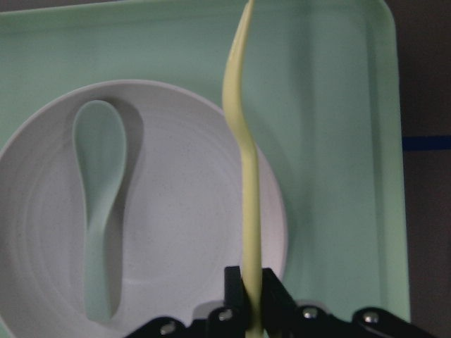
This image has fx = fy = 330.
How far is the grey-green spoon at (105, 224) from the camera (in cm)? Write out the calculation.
Real span: about 14.7 cm
Edges: (97, 100), (112, 315)
Apparent span = sqrt((112 - 97)^2 + (315 - 100)^2) = 216 px
Depth = focal length * real span / apparent span = 330 * 14.7 / 216 = 22.5 cm
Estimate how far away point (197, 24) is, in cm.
23.0
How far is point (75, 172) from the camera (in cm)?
22.7
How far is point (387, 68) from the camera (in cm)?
22.3
